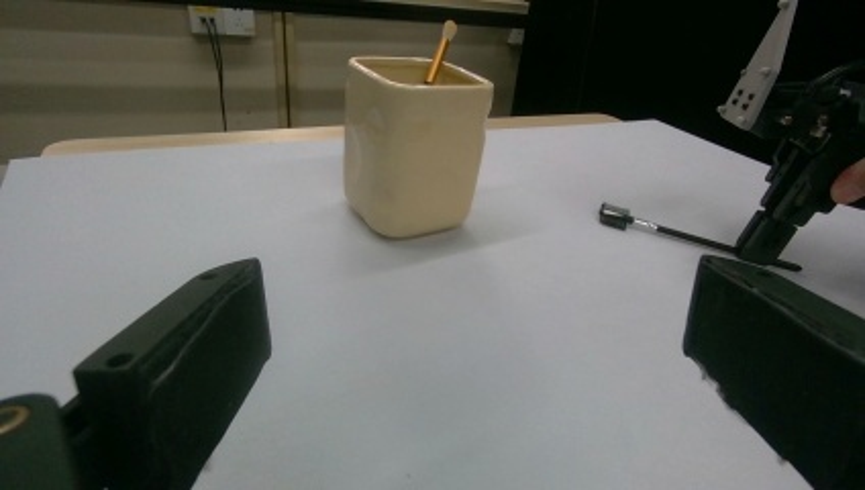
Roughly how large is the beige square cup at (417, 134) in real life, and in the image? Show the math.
Actual size ≈ 13.5 cm
Edge pixels: (415, 236), (420, 58)
Size in pixels = √((420 - 415)² + (236 - 58)²) = 178 px
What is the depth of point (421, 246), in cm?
31.6
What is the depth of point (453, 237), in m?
0.33
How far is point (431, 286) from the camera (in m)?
0.28
